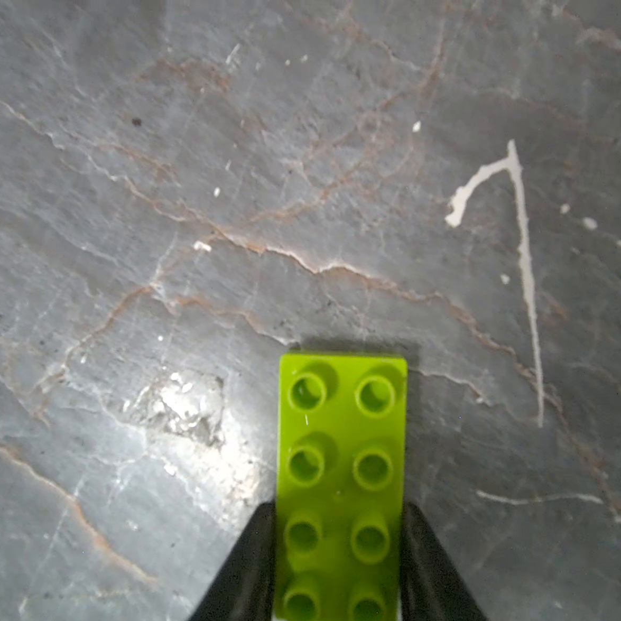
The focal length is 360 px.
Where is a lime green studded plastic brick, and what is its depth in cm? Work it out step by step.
Position in the image: (341, 395)
Edge pixels: (276, 490), (402, 494)
Apparent size = sqrt((402 - 276)^2 + (494 - 490)^2) = 126 px
Real size: about 3.0 cm
Depth = focal length * real size / apparent size = 360 * 3.0 / 126 = 8.6 cm
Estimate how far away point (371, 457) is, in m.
0.09
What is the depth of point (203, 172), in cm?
9.8
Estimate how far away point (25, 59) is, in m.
0.10
